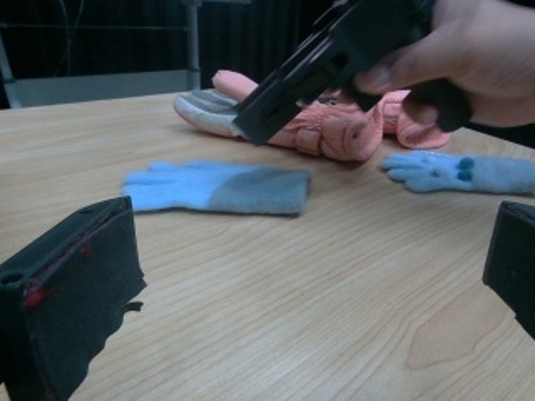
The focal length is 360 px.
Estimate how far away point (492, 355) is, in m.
0.16
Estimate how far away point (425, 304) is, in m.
0.19
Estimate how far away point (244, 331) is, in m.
0.16
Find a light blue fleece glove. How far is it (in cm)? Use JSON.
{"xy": [204, 186], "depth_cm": 26.8}
